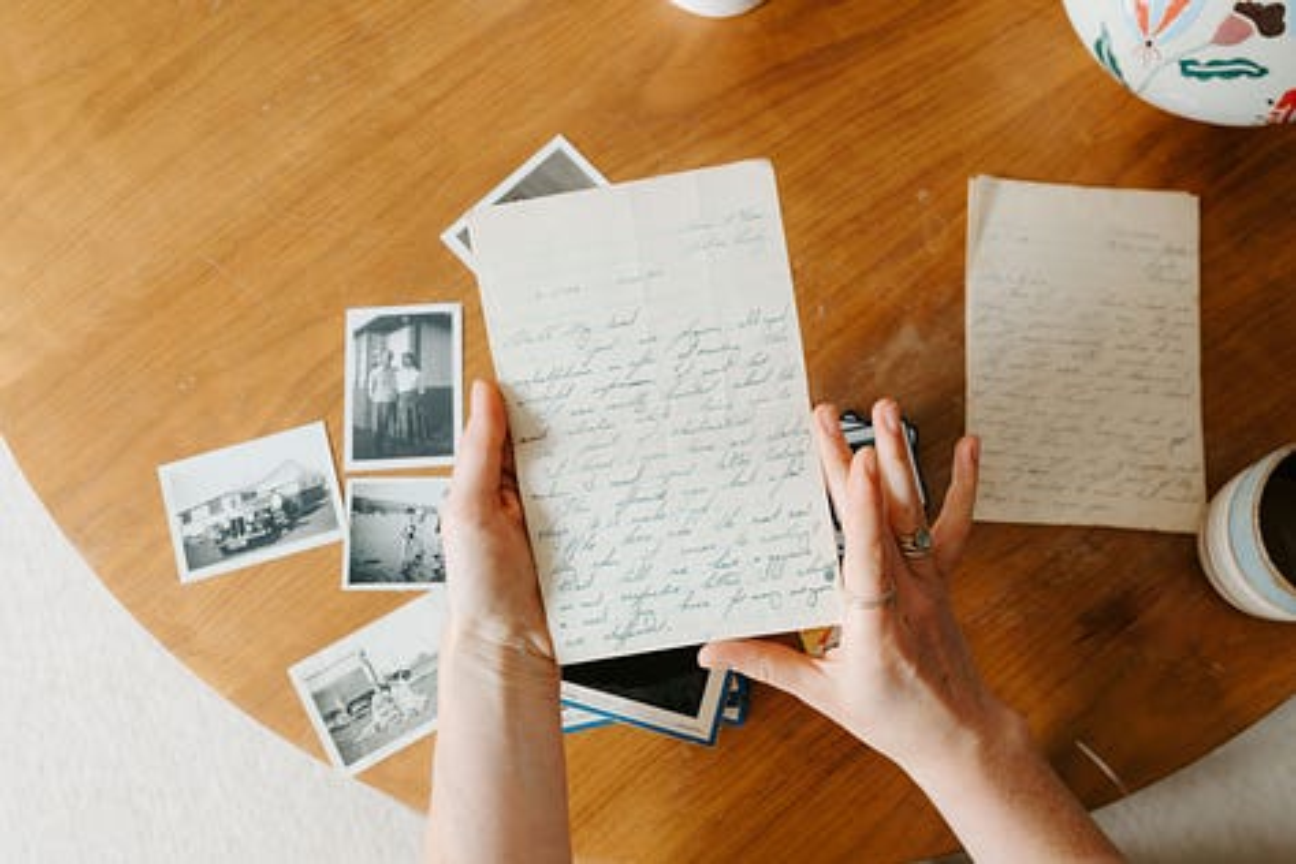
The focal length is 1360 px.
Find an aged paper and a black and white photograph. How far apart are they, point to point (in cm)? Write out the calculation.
Aged paper: at (657, 408), depth ≈ 69.8 cm
Black and white photograph: at (252, 501), depth ≈ 76.2 cm
Gap across the image ≈ 23.1 cm
Depth gap = 76.2 - 69.8 = 6.4 cm
Straight-line distance = √(gap across the image² + depth gap²) = √(23.1² + 6.4²) = 24.0 cm
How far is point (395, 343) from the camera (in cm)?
76.5
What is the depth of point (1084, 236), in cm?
77.9
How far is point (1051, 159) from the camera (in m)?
0.788
